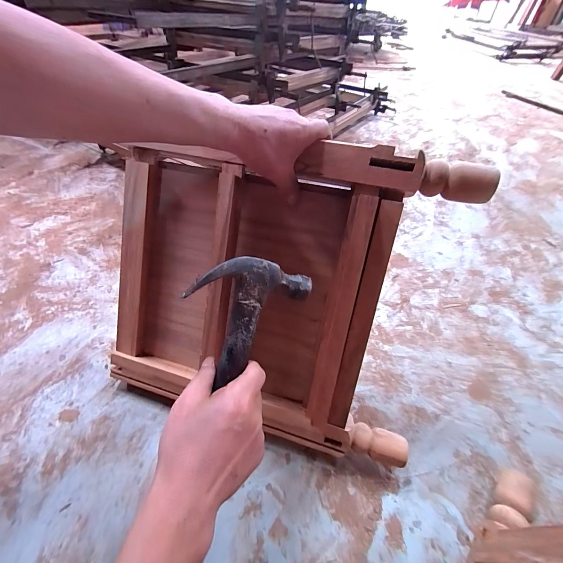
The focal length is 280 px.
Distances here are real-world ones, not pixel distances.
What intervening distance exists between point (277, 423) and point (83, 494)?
289mm

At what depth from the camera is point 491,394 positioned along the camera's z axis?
50.6 cm

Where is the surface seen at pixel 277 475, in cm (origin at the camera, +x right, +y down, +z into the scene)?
(-0.5, 28.9, 41.9)

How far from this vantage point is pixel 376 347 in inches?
22.33

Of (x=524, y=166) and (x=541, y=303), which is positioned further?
(x=524, y=166)

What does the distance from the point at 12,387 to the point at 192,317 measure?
1.143 feet

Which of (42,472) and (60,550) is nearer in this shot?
(60,550)

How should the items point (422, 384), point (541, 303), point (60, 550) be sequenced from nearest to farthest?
point (60, 550), point (422, 384), point (541, 303)

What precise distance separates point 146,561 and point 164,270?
14.09 inches

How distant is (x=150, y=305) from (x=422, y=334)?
534 mm

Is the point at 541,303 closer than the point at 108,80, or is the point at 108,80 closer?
the point at 108,80

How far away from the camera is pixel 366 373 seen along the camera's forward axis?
0.530 m

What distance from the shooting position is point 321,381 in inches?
14.91

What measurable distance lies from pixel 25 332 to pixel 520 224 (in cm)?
131.7

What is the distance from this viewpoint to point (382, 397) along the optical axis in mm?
500

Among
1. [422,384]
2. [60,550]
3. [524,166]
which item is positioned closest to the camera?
[60,550]

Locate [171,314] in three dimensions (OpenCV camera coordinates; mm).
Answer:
(-184, 55, 470)

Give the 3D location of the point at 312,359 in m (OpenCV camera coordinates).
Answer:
(0.047, 0.118, 0.425)

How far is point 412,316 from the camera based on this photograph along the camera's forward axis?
2.047 feet

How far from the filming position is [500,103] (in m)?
1.706

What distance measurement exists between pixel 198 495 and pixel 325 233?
31.2 centimetres

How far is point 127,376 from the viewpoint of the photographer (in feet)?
1.567

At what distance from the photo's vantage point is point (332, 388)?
0.378 metres
